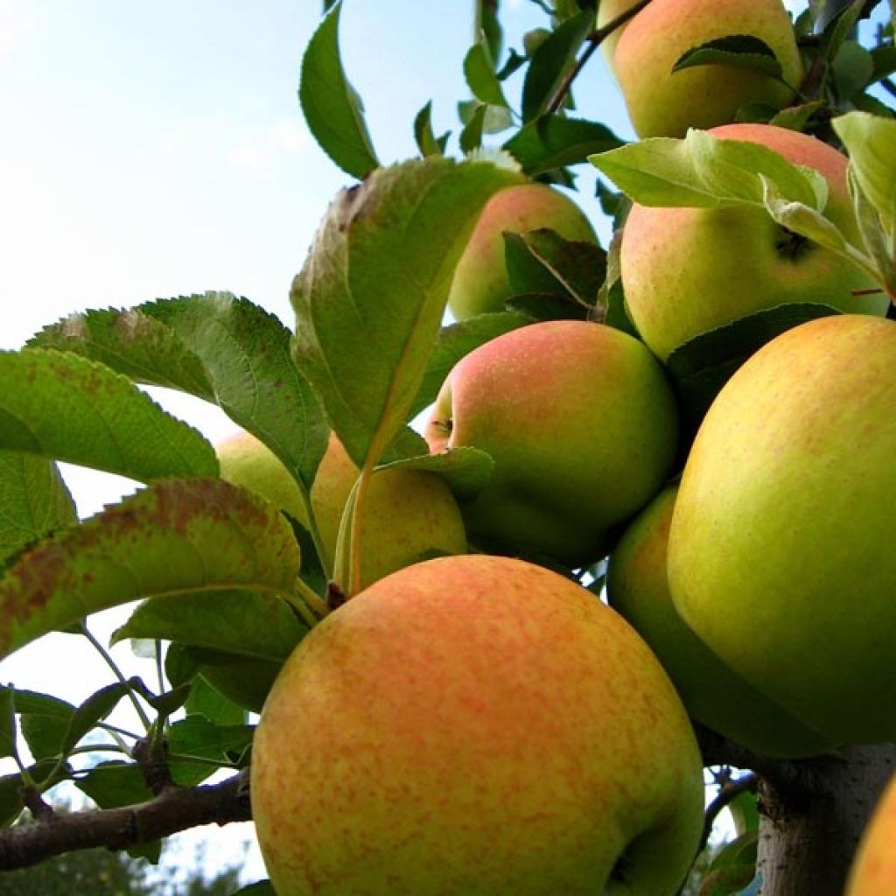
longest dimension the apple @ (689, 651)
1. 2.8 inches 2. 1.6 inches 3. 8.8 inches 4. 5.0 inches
1
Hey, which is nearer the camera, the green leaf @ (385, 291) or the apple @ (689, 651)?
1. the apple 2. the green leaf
2
